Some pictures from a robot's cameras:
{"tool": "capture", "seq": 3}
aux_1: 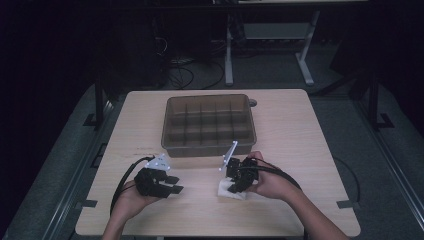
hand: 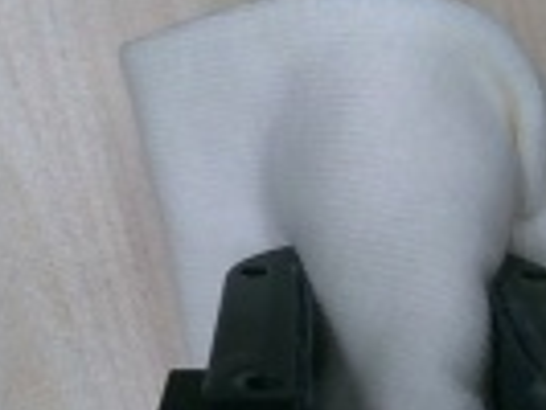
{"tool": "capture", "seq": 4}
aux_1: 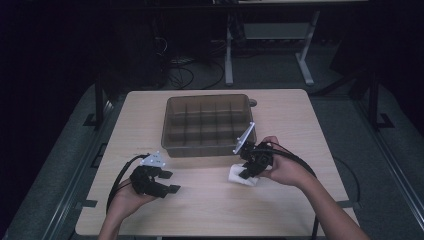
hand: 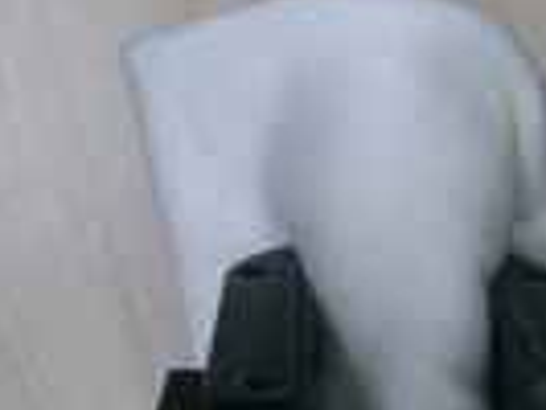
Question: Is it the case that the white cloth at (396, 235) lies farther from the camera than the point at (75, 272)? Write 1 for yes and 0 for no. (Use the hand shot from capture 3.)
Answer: 0

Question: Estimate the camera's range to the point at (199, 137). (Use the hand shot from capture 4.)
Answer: Around 0.115 m.

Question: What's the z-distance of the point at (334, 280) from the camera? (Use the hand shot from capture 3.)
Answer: Its depth is about 0.092 m.

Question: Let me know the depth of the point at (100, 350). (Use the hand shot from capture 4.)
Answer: The point at (100, 350) sits about 0.180 m away.

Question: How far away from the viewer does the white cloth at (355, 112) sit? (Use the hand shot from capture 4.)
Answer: 0.095 m or so.

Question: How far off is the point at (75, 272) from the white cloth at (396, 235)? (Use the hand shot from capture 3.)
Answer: The distance is about 0.067 m.

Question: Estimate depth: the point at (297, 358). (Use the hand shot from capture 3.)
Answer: Around 0.077 m.

